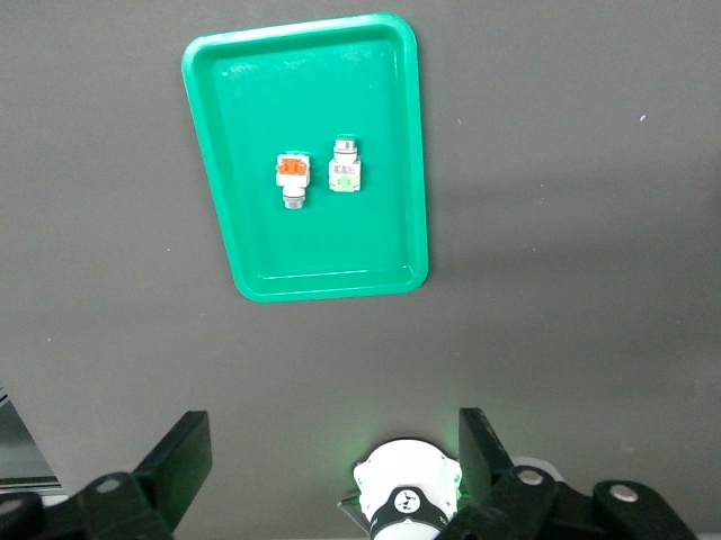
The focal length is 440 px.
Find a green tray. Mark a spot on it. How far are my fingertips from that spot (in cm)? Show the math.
Where the fingertips would meet: at (336, 439), depth ≈ 16.4 cm
Green tray: at (274, 90), depth ≈ 51.8 cm
Ahead = object depth − fingertip depth = 51.8 − 16.4 = 35.4 cm
Right of the fingertips ≈ -9.7 cm
Down from the fingertips ≈ -28.2 cm
Total distance = √(ahead² + right² + down²) = √(35.4² + (-9.7)² + (-28.2)²) = 46.3 cm
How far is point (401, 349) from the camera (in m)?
0.66
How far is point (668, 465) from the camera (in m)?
0.72
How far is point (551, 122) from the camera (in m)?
0.51
